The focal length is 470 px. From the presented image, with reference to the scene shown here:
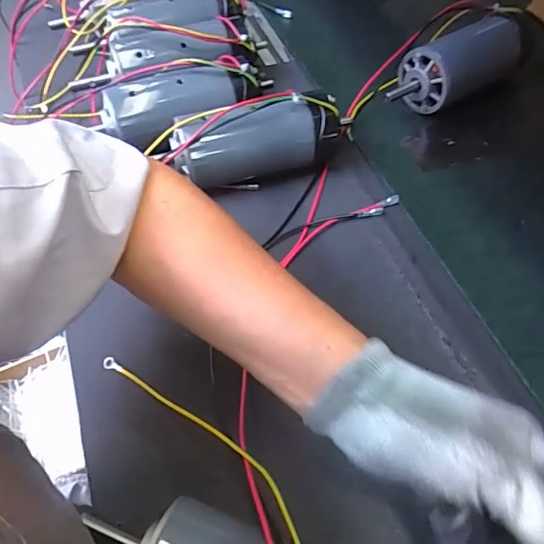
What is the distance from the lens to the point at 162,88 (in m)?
0.514

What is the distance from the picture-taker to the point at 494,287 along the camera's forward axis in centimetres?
44.9

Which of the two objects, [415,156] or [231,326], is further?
[415,156]

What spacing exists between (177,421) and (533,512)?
9.90 inches

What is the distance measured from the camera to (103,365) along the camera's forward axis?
40.1 cm

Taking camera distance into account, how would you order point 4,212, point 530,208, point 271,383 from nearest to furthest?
point 4,212 < point 271,383 < point 530,208

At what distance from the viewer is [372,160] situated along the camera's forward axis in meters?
0.522

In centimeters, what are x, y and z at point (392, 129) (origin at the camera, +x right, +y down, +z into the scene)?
(14.5, -17.2, 57.3)

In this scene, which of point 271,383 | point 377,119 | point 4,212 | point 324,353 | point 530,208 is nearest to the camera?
point 4,212

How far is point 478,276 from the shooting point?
46.0cm

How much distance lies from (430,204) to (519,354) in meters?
0.182

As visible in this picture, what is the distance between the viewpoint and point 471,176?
1.758ft

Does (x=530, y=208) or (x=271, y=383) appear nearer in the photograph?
(x=271, y=383)

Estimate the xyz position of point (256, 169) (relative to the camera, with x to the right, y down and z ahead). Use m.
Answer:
(-0.016, -0.108, 0.502)

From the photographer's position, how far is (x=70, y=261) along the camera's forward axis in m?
0.250

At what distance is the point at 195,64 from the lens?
496 mm

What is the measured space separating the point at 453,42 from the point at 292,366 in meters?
0.504

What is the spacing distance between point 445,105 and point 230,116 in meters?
0.281

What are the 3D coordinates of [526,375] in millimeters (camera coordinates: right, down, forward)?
(210, 85, 392)

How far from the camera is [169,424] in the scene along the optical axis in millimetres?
369

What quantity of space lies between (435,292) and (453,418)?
23.4 cm

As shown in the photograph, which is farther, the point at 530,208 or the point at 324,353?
the point at 530,208

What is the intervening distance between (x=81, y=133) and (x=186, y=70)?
0.862 feet
